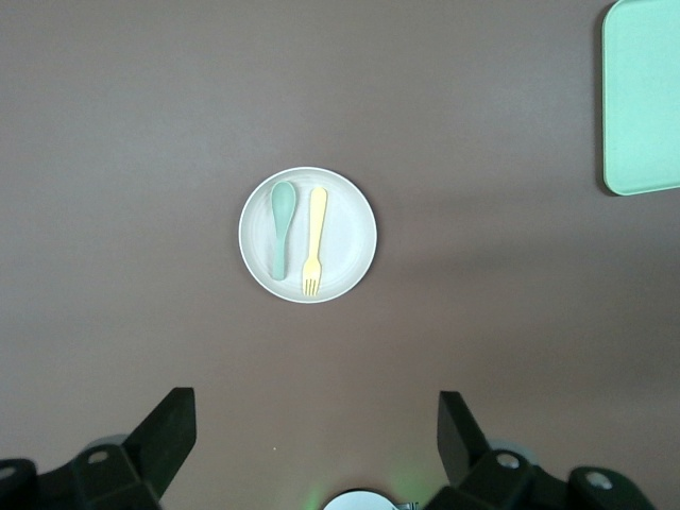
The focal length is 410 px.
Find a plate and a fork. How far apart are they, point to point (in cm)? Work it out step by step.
Plate: pixel (351, 228), depth: about 60.0 cm
Fork: pixel (315, 239), depth: about 60.0 cm
Difference across the image: about 5.5 cm
Depth difference = 60.0 - 60.0 = 0.0 cm
Total distance = sqrt(difference across the image^2 + depth difference^2) = sqrt(5.5^2 + 0.0^2) = 5.5 cm
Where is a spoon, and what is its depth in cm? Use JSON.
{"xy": [281, 228], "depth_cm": 59.6}
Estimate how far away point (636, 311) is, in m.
0.642
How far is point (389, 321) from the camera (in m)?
0.632
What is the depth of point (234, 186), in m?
0.585
